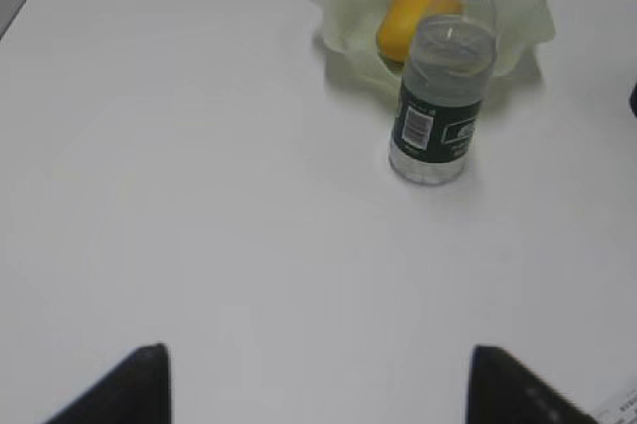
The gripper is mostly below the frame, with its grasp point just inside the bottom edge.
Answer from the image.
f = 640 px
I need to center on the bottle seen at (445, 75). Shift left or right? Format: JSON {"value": "right"}
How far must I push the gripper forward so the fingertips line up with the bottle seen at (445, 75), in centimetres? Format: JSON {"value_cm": 32.2}
